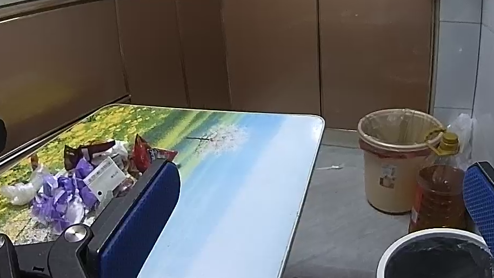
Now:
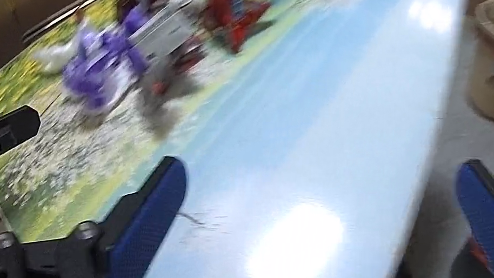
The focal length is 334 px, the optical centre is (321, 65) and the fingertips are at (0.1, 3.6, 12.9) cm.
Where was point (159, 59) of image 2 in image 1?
[105, 195]
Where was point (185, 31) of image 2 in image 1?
[121, 175]
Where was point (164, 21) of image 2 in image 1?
[106, 168]
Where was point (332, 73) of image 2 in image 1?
[223, 197]
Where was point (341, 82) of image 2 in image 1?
[230, 203]
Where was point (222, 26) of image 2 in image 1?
[143, 172]
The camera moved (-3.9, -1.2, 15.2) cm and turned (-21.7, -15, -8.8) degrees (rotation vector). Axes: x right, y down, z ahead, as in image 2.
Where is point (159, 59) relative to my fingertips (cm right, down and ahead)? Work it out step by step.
Match in image 1: (105, 195)
Lens distortion: too large to triangulate
Estimated depth ≈ 28.3 cm
Right of the camera ≈ -15.0 cm
Down from the camera ≈ -0.6 cm
From the fingertips = (right, down, depth) - fingertips = (-15.0, -0.6, 28.3) - (0.1, 3.6, 12.9) = (-15.1, -4.2, 15.4) cm
Between the fingers? no
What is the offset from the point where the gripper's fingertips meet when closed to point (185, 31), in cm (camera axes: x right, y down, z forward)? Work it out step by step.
Match in image 1: (121, 175)
Lens distortion: too large to triangulate
Estimated depth ≈ 28.6 cm
Right of the camera ≈ -12.5 cm
Down from the camera ≈ -3.2 cm
From the fingertips = (right, down, depth) - fingertips = (-12.5, -3.2, 28.6) - (0.1, 3.6, 12.9) = (-12.6, -6.8, 15.7) cm
Between the fingers? no
